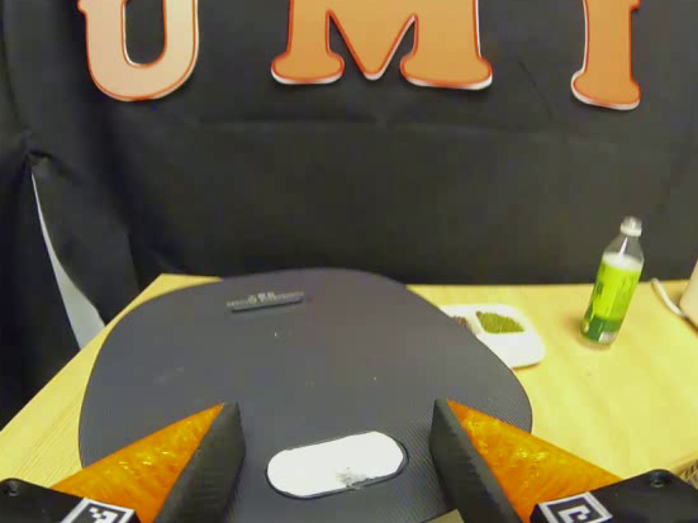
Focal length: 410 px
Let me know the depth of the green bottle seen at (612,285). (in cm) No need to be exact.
44
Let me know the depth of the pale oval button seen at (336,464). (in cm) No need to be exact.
14
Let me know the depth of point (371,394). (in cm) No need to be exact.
18
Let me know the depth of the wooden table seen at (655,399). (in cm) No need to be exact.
36
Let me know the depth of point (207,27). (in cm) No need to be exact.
54
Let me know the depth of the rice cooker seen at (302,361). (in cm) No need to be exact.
20
